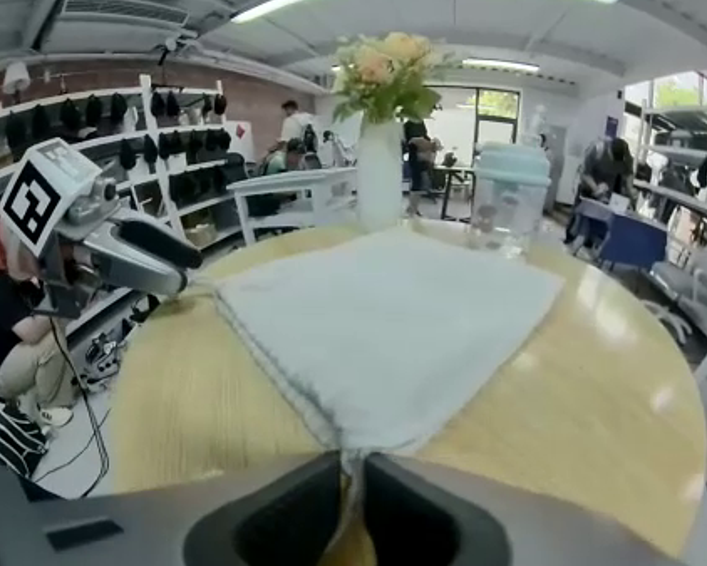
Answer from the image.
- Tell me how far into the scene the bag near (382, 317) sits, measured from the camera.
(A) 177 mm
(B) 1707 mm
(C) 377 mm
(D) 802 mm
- (A) 177 mm
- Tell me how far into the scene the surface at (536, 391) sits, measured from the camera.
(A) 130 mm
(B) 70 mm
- (A) 130 mm
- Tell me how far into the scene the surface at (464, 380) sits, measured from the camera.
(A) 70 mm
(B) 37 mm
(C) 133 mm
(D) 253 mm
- (C) 133 mm
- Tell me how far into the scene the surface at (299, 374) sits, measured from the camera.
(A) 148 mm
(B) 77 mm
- (A) 148 mm
